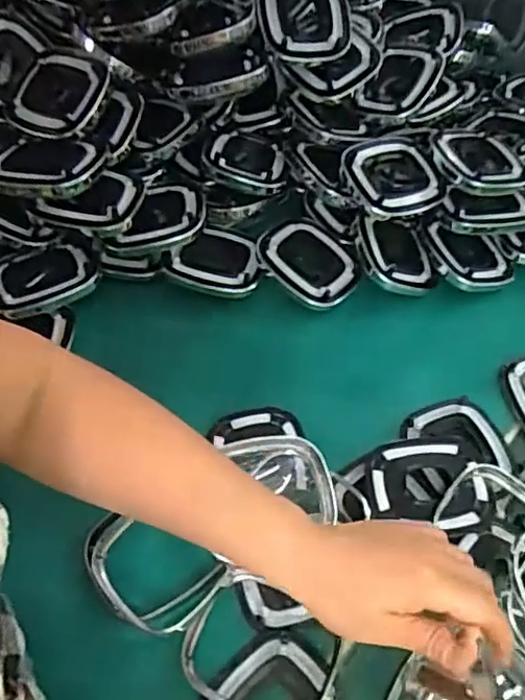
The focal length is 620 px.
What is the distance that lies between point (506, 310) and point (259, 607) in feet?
1.337

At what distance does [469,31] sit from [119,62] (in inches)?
19.38

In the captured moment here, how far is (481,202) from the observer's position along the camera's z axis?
2.243ft

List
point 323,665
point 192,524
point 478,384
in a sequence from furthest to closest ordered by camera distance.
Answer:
1. point 478,384
2. point 323,665
3. point 192,524

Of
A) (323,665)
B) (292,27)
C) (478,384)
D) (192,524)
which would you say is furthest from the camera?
(292,27)

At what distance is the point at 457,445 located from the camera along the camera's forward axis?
0.581 meters

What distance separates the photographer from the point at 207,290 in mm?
704

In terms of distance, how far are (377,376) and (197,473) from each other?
329 millimetres

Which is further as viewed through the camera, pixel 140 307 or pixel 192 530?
pixel 140 307

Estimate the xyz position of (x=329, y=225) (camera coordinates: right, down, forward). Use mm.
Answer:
(83, -152, 754)

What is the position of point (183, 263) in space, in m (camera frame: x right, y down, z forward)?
(-0.088, -0.099, 0.716)

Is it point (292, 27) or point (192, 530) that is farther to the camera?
point (292, 27)

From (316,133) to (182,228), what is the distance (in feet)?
0.638

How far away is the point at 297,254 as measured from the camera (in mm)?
712

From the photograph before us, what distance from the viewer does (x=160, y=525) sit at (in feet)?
1.310

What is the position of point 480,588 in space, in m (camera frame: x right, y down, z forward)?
(0.131, 0.142, 0.369)

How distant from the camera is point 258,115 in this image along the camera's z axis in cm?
77.1

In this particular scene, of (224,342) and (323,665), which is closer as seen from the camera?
(323,665)

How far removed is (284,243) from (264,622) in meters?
0.393

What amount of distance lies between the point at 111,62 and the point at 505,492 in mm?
605

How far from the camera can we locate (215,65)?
674 mm

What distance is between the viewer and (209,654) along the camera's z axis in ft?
1.689

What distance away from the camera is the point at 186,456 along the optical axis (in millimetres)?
398
